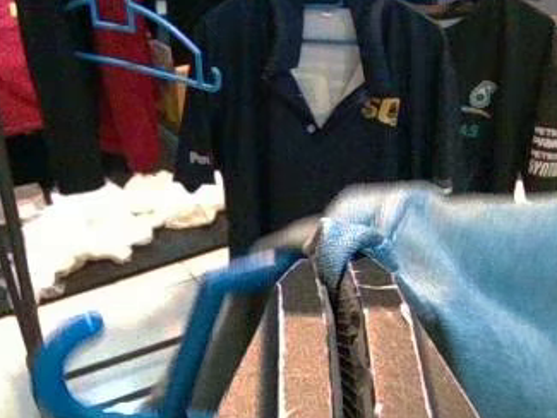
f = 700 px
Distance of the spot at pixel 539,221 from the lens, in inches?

6.2 inches

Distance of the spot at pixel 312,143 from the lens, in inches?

39.3 inches

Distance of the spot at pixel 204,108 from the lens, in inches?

38.2 inches

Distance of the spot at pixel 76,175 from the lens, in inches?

36.2 inches

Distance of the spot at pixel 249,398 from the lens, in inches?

2.9 inches

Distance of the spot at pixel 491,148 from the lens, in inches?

41.2 inches

